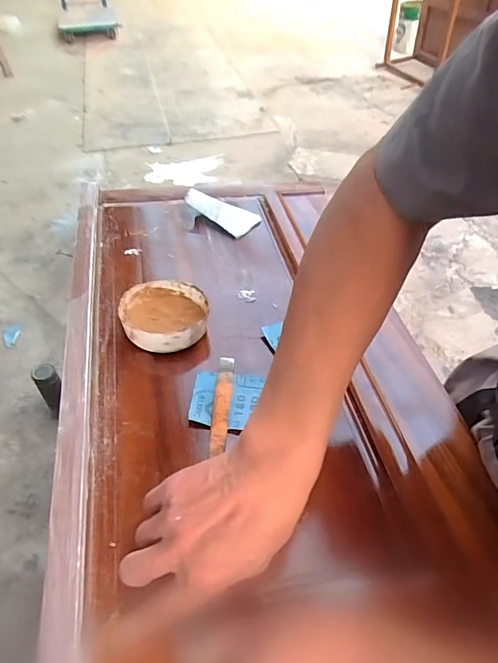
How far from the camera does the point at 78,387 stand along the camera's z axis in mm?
473

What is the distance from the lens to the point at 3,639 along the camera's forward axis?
1143 millimetres

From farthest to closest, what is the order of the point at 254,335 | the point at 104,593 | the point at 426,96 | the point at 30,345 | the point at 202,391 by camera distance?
the point at 30,345 → the point at 254,335 → the point at 202,391 → the point at 104,593 → the point at 426,96

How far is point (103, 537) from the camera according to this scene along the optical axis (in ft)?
1.248

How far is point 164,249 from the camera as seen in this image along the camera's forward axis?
0.678 m

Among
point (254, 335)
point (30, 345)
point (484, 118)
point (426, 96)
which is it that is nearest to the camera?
point (484, 118)

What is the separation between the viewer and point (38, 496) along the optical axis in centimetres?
140.3

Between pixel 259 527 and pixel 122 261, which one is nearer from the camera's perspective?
pixel 259 527

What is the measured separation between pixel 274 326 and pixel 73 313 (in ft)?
0.792

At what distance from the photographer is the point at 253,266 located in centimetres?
65.8

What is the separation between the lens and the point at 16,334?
2.046m

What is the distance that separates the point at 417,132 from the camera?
11.65 inches

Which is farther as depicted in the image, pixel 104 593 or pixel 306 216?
pixel 306 216

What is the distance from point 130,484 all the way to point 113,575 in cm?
7.5

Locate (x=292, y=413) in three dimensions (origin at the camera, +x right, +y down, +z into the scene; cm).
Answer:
(3.1, 5.7, 31.5)

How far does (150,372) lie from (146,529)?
0.211m

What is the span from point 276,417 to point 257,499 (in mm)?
56

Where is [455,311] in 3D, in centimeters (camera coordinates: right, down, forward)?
(94.0, -9.3, 204.2)

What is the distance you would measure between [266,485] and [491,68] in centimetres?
28.3

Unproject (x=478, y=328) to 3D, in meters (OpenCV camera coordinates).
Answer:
(0.941, -0.011, 1.833)

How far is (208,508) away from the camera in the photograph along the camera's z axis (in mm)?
304

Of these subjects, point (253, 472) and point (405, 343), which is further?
point (405, 343)

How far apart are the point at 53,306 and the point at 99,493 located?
1.966 meters
